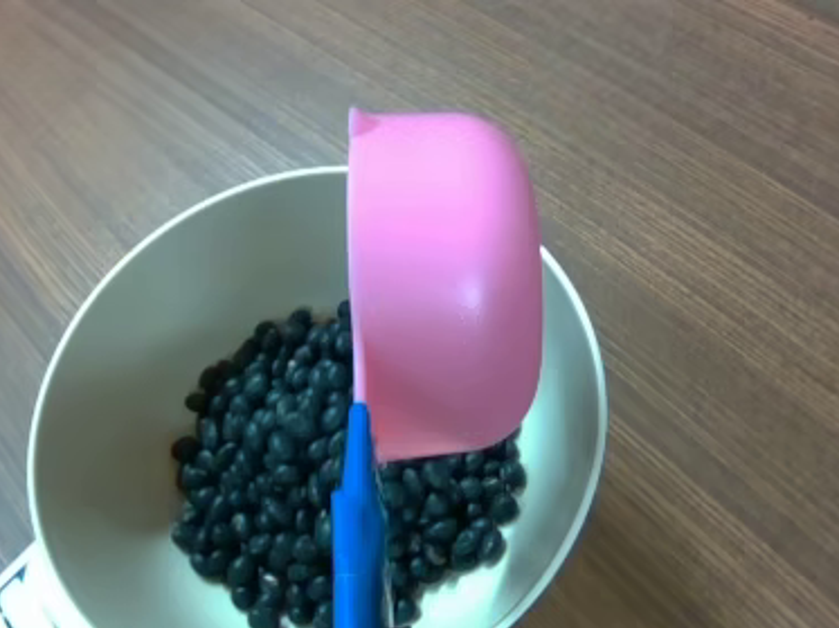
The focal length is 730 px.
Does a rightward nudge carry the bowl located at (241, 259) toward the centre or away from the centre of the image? toward the centre
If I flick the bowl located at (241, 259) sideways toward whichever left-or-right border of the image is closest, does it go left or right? left
